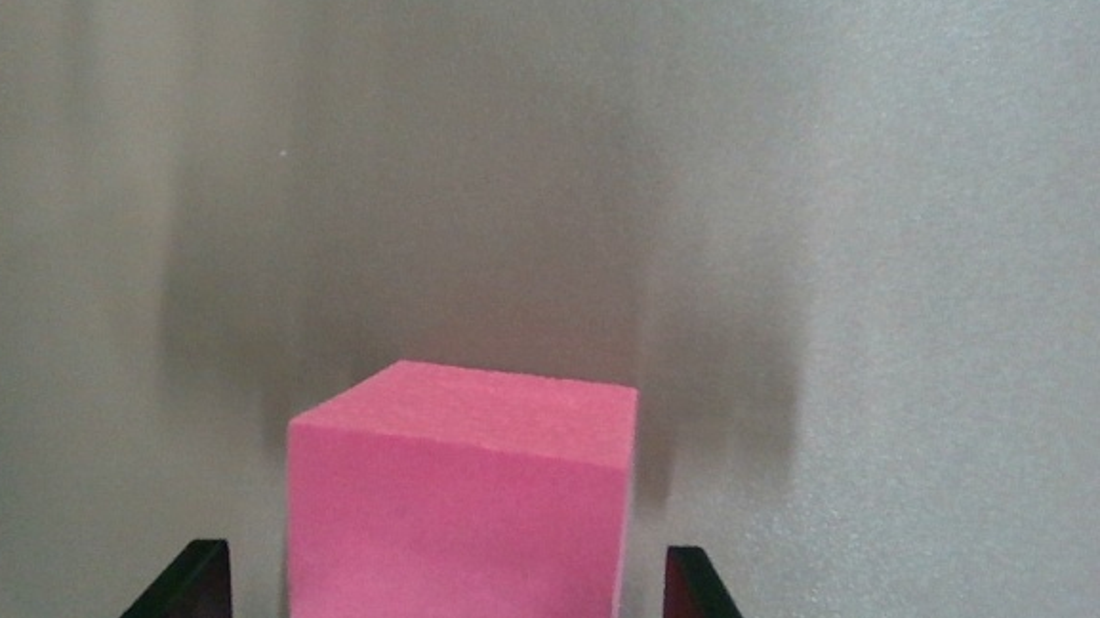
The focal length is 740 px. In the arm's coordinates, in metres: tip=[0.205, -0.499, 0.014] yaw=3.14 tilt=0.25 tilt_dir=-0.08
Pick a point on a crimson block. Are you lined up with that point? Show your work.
Crimson block: pixel (454, 556)
Where the gripper would land: (449, 583)
Offset right in the picture: about 0.015 m
Offset up in the picture: about 0.025 m
Picture right, in the arm's axes = (cos(yaw), sin(yaw)) = (cos(3.14), sin(3.14)) = (-1.000, 0.002)
Picture up, in the arm's axes = (-sin(yaw), cos(yaw)) = (-0.002, -1.000)
Move = offset right * picture right + offset up * picture up = 0.015 * (-1.000, 0.002) + 0.025 * (-0.002, -1.000) = (-0.015, -0.025) m
Goal = tip + move = (0.205, -0.499) + (-0.015, -0.025) = (0.190, -0.524) m
Distance to move = sqrt((-0.015)^2 + (-0.025)^2) = 0.029 m
Lined up (within 0.02 m)? 0.029 >= 0.02, so no
